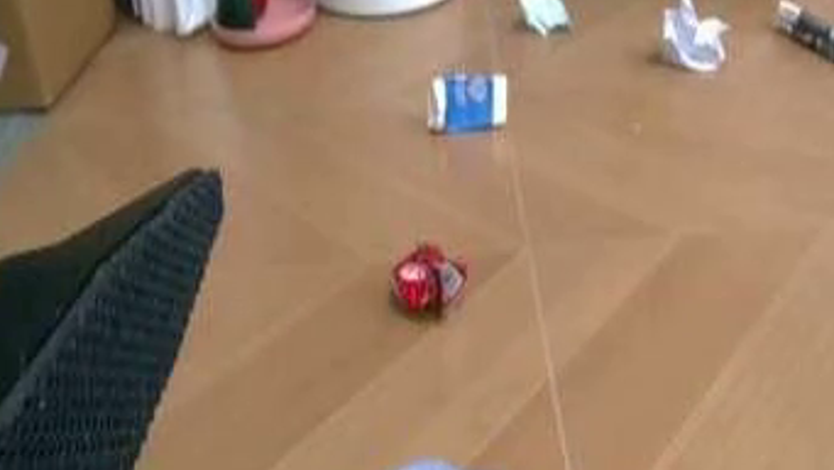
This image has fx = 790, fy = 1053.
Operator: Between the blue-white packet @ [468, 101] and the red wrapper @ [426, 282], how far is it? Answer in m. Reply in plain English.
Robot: The 3D distance between the red wrapper @ [426, 282] and the blue-white packet @ [468, 101] comes to 0.39 metres.
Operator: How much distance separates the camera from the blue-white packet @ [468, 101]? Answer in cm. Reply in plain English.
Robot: In camera coordinates, the blue-white packet @ [468, 101] has a depth of 125 centimetres.
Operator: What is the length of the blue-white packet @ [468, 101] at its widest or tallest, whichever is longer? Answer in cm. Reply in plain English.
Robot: In real life, the blue-white packet @ [468, 101] is about 12 centimetres long.
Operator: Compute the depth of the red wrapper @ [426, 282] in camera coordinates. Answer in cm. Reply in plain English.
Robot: Looking through the camera, the red wrapper @ [426, 282] is about 91 centimetres away.
